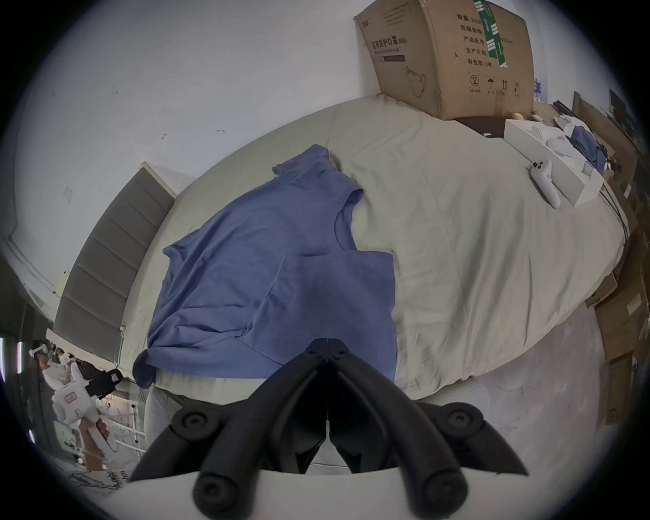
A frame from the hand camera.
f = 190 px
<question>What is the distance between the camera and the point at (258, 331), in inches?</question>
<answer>The depth is 9.7in.</answer>
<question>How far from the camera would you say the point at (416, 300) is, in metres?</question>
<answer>0.215m, roughly.</answer>
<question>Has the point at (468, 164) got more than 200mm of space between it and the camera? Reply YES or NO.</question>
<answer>YES.</answer>
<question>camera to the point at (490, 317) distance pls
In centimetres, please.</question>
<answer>16.7cm, roughly.</answer>
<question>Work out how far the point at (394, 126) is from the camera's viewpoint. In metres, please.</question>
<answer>Depth: 0.466m.</answer>
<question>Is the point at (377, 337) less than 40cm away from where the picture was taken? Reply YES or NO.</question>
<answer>YES.</answer>
